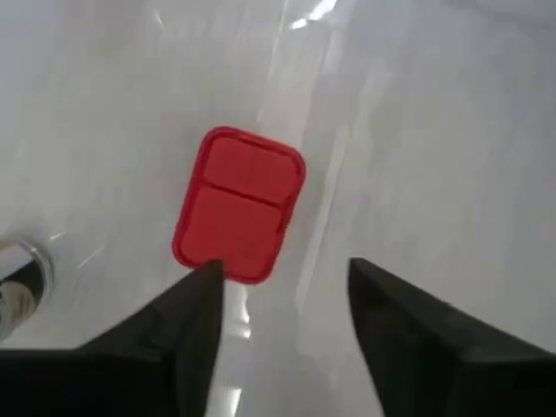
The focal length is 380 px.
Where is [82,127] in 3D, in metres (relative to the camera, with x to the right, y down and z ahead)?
(-0.122, -0.050, 0.227)

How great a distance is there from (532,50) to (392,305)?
0.25m

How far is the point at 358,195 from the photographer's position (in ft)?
0.84

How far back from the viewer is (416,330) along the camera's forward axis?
71 millimetres

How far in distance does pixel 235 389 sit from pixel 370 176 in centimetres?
18.3

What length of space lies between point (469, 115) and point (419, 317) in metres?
0.22

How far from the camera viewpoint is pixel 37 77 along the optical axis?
21.8cm

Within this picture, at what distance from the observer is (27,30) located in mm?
212

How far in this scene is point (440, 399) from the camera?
6.4cm

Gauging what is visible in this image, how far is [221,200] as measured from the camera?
0.550ft

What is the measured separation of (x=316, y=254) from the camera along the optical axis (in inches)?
10.25

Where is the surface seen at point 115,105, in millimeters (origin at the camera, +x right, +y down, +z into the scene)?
(-101, -63, 226)

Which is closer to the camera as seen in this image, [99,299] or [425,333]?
[425,333]

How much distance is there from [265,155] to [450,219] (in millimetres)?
162

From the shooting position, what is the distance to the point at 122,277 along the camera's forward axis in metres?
0.25

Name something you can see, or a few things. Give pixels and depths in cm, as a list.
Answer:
- red spice box [236,206]: 16.9 cm

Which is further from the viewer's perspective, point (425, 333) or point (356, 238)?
point (356, 238)

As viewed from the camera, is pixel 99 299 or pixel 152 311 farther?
pixel 99 299
